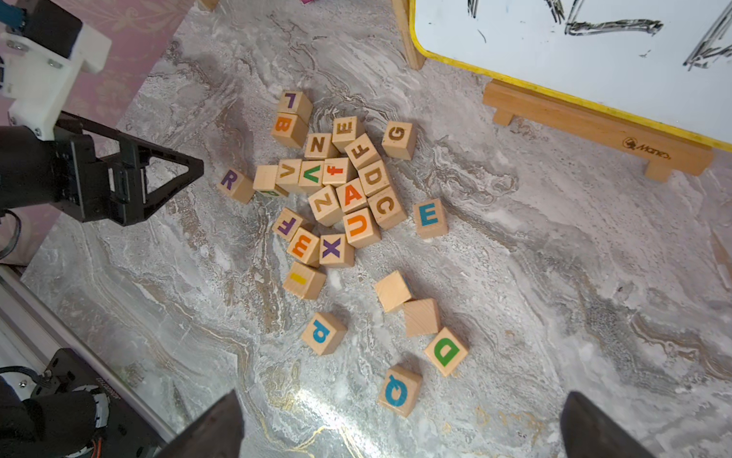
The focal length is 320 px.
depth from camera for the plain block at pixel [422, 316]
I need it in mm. About 301 millimetres.
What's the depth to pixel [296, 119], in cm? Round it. Depth: 41 centimetres.
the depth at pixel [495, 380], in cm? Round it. The depth is 29 centimetres.
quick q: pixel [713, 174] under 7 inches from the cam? no
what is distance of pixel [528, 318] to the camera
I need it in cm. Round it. About 30 centimetres.
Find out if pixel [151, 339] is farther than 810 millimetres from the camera no
